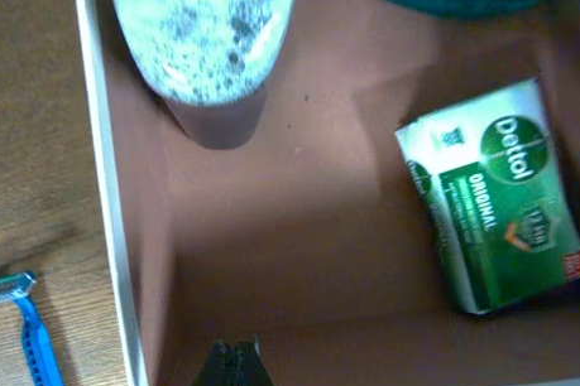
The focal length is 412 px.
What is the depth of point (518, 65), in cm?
19.5
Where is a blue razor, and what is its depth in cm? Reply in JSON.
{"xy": [32, 356], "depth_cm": 19.9}
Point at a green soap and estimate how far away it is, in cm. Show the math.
Pixel: (494, 197)
Edges: (464, 103), (532, 297)
Span in pixels = √((532 - 464)² + (297 - 103)²) = 206 px
Real span ≈ 9.0 cm
Distance = focal length · real span / span in pixels = 412 · 9.0 / 206 = 18.0 cm
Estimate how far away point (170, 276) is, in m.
0.177
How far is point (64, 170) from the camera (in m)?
0.205
